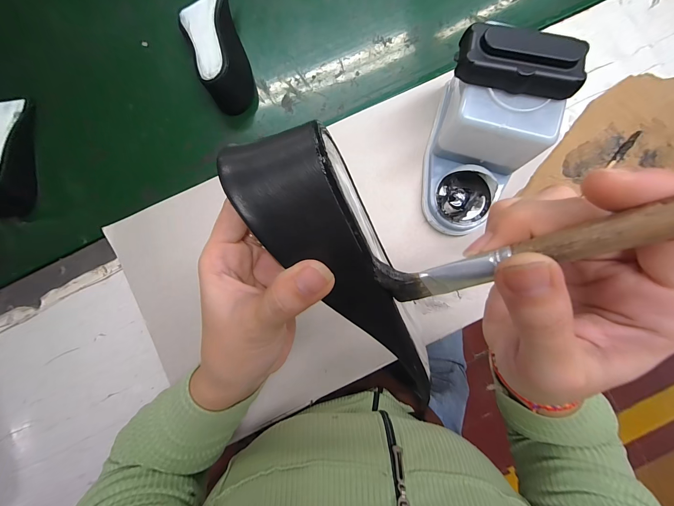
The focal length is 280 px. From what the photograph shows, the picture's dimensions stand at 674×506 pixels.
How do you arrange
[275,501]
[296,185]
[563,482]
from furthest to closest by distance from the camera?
1. [563,482]
2. [275,501]
3. [296,185]

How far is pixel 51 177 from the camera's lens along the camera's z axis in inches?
15.95

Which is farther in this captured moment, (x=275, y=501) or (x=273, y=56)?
(x=273, y=56)

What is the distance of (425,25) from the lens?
1.328 ft

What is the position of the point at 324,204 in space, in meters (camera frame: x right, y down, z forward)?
(-0.006, -0.021, 0.123)

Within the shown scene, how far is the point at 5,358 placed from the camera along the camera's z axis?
36.5cm

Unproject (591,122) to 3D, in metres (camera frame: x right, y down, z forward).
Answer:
(0.320, -0.164, 0.358)

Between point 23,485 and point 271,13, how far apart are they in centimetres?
69.3

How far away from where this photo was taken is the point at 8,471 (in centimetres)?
35.3

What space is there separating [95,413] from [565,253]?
1.636 ft

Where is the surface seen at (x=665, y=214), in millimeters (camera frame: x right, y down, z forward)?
(95, -11, 82)

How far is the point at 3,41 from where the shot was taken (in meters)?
0.413

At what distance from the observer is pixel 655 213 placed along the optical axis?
0.084 m

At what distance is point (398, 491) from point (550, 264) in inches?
7.25

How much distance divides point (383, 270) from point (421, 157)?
277 millimetres

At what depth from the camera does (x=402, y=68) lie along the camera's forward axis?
39.5cm

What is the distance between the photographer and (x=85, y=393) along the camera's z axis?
358 mm

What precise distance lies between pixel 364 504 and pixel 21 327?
1.526 feet

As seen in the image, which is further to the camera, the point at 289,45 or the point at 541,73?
the point at 289,45

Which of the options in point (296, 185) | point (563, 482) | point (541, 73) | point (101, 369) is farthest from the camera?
point (101, 369)

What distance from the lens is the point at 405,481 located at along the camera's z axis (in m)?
0.196

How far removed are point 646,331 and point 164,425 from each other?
285 millimetres

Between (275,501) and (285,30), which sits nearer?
(275,501)
